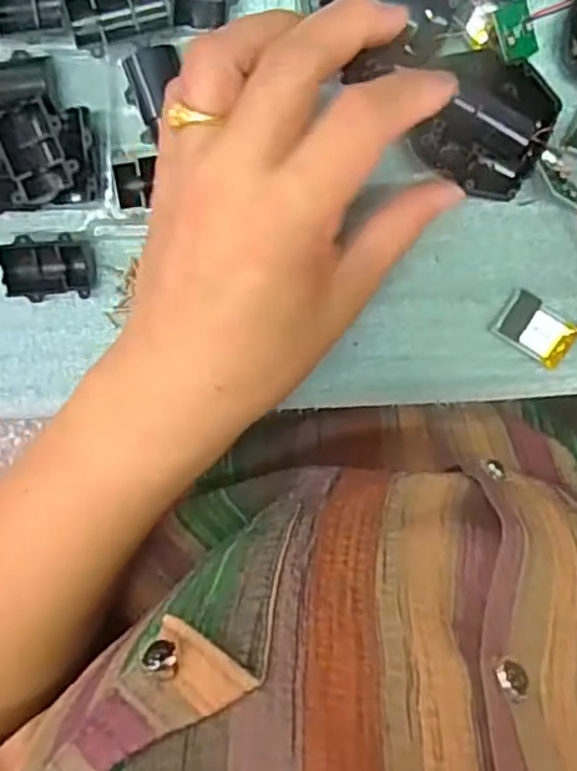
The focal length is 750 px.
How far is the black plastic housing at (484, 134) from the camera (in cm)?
29.5
